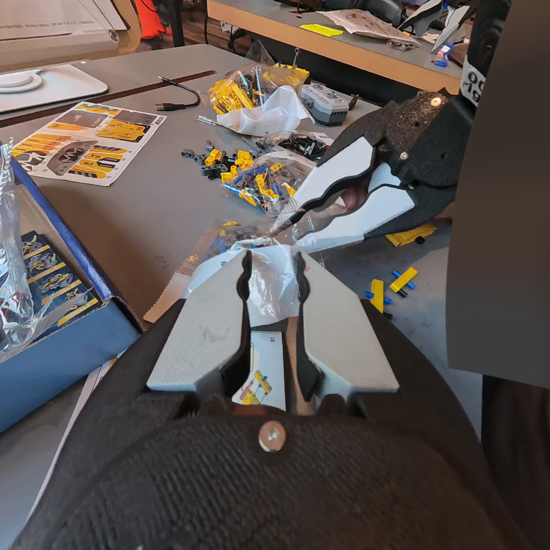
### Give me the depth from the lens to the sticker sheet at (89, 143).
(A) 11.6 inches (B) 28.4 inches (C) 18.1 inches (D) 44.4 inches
A

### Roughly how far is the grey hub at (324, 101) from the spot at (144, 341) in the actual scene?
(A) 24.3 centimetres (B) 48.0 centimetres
B

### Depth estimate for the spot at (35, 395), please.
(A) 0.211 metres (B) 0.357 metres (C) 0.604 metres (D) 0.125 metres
D

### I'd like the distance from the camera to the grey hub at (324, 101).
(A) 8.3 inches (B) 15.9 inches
B

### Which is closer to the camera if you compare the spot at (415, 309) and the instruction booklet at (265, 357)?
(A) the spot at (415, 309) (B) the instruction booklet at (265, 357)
B

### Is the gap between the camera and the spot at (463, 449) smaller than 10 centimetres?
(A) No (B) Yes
B

